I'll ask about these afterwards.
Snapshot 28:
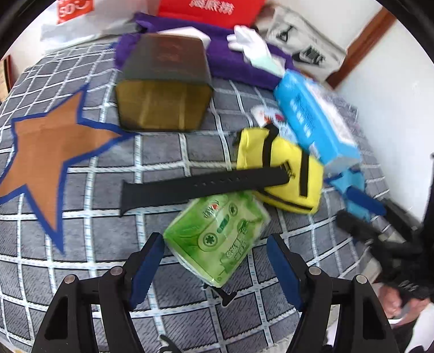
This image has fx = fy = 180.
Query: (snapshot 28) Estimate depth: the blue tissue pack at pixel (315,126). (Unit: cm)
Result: 19.4 cm
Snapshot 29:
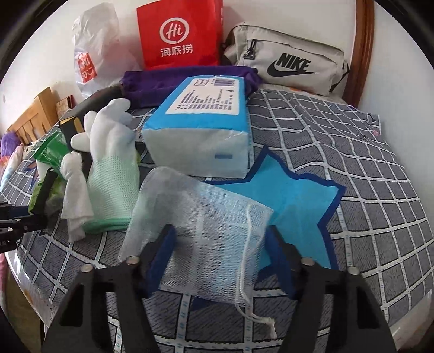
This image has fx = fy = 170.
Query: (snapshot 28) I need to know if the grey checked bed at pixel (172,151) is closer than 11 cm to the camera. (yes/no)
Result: No
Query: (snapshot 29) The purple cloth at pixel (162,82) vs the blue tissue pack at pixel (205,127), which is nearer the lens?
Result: The blue tissue pack
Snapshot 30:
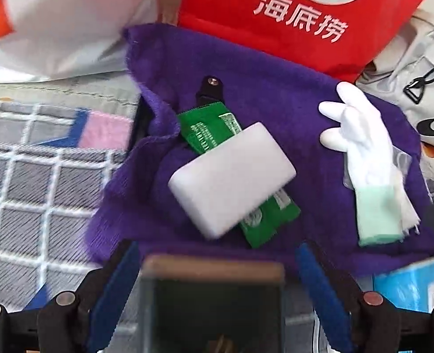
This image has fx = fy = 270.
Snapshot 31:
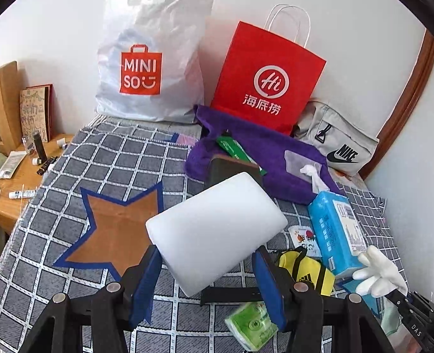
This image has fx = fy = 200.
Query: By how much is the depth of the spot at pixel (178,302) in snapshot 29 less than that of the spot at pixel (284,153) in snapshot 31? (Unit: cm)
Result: 39.6 cm
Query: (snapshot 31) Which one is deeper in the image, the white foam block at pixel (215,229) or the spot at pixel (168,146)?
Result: The spot at pixel (168,146)
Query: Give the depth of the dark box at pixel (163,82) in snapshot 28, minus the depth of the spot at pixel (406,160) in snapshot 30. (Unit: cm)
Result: -17.1 cm
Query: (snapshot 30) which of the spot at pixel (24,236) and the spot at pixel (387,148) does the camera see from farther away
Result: The spot at pixel (387,148)
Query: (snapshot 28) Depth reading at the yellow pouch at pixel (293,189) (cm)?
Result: 16.5 cm
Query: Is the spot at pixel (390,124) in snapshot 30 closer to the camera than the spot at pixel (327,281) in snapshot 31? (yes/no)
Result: No
